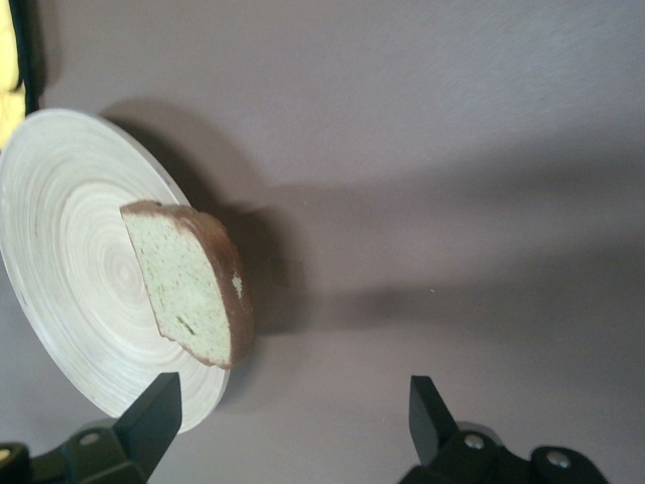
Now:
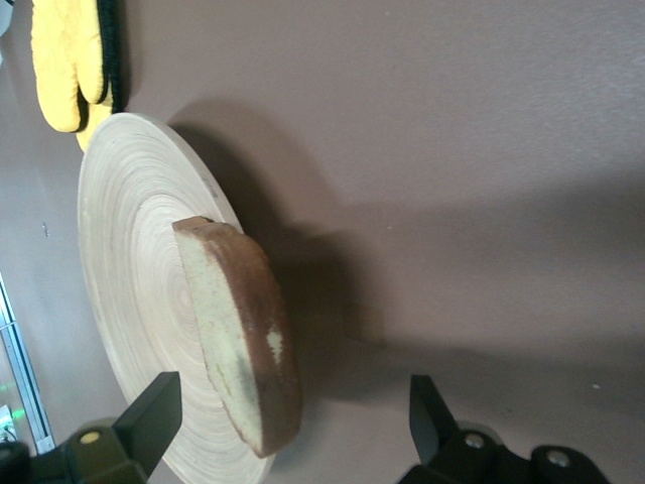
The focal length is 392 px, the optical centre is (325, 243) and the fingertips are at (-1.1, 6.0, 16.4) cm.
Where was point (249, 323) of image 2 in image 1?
[219, 272]
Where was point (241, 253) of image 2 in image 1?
[207, 225]
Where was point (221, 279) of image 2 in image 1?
[193, 245]
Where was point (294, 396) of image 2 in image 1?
[251, 320]
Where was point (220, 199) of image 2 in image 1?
[171, 184]
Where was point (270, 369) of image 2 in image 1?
[235, 302]
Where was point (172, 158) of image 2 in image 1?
[115, 151]
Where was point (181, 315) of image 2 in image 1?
[122, 288]
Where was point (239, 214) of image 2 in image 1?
[187, 197]
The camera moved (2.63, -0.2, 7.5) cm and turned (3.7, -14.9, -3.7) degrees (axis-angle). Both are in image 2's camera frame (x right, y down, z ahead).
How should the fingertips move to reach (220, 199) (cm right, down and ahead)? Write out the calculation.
Same point in image 1: (171, 184)
Lens distortion: small
Without the rotation = (171, 184) rotated by (-3.7, 14.9, 3.7) degrees = (284, 207)
Disparity in x = 284 − 220 = 64 px
Pixels from centre = 284 − 325 = -41 px
Depth = (focal length × move right − pixels from centre × move ahead) ÷ disparity = (392 × 2.63 − (-41) × 7.5) ÷ 64 = (1030.96 − (-307.5)) ÷ 64 = 1338.46 ÷ 64 = 20.9 cm
Right of the camera = (x − centre x) × depth ÷ focal length = (220 − 325) × 20.9 ÷ 392 = -5.6 cm
Down from the camera = (y − centre y) × depth ÷ focal length = (199 − 243) × 20.9 ÷ 392 = -2.3 cm
Offset = (right, down, depth) − fingertips = (-5.6, -2.3, 20.9) − (-1.1, 6.0, 16.4) = (-4.5, -8.3, 4.5) cm
Between the fingers? no
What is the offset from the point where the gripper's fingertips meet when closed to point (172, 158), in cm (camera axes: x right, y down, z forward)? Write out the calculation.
Same point in image 1: (115, 151)
Lens distortion: small
Without the rotation = (115, 151) rotated by (-3.7, 14.9, 3.7) degrees = (239, 176)
Disparity in x = 239 − 172 = 67 px
Pixels from centre = 239 − 325 = -86 px
Depth = (focal length × move right − pixels from centre × move ahead) ÷ disparity = (392 × 2.63 − (-86) × 7.5) ÷ 67 = (1030.96 − (-645)) ÷ 67 = 1675.96 ÷ 67 = 25.0 cm
Right of the camera = (x − centre x) × depth ÷ focal length = (172 − 325) × 25.0 ÷ 392 = -9.8 cm
Down from the camera = (y − centre y) × depth ÷ focal length = (158 − 243) × 25.0 ÷ 392 = -5.4 cm
Offset = (right, down, depth) − fingertips = (-9.8, -5.4, 25.0) − (-1.1, 6.0, 16.4) = (-8.7, -11.4, 8.6) cm
Between the fingers? no
